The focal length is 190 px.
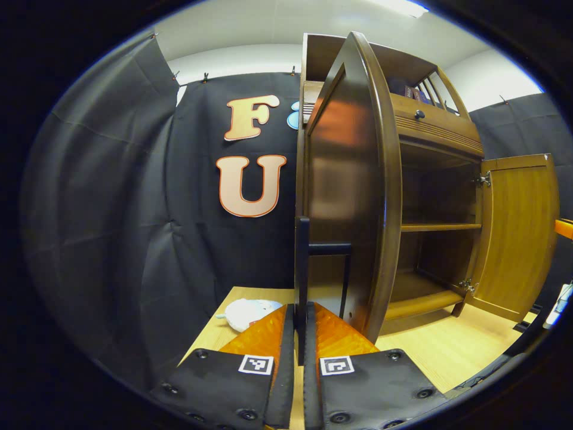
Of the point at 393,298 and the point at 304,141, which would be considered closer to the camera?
the point at 304,141

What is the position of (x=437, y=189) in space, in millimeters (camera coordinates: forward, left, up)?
(559, -574, 117)

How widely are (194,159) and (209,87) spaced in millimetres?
563

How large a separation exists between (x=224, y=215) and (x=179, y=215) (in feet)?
0.728

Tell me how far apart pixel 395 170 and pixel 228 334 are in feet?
1.874

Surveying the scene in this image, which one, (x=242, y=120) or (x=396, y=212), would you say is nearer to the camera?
(x=396, y=212)

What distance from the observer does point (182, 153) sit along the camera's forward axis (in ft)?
2.635

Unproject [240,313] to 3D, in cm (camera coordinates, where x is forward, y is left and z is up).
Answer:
(43.7, 12.9, -29.7)

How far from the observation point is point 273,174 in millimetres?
771

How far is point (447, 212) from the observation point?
500mm

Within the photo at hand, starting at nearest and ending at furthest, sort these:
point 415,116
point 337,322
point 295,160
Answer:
point 337,322
point 415,116
point 295,160

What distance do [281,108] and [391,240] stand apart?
0.918 m

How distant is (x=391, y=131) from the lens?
0.333 feet

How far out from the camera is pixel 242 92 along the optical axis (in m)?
0.824

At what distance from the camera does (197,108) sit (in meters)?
0.821

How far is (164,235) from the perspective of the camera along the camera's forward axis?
0.721 metres

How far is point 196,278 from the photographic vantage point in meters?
0.822

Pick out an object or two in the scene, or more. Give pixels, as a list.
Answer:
- wooden floor (446,346)
